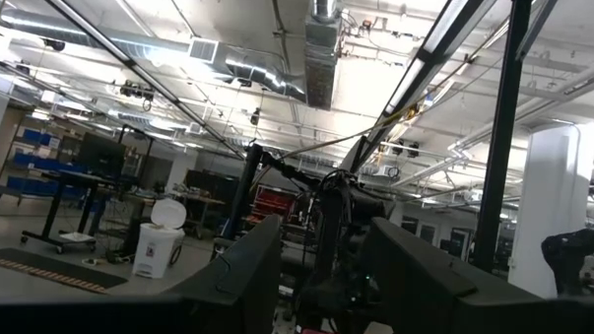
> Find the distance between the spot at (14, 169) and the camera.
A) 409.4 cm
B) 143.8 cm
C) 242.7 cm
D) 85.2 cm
A)
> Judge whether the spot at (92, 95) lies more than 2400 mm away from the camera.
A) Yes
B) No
A)
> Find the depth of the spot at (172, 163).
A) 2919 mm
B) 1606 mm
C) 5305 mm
C)
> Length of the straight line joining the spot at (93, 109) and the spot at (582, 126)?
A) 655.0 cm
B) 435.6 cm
A)
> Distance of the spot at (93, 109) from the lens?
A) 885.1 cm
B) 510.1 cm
B)
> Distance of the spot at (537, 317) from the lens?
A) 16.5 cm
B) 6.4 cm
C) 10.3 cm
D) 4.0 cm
D)
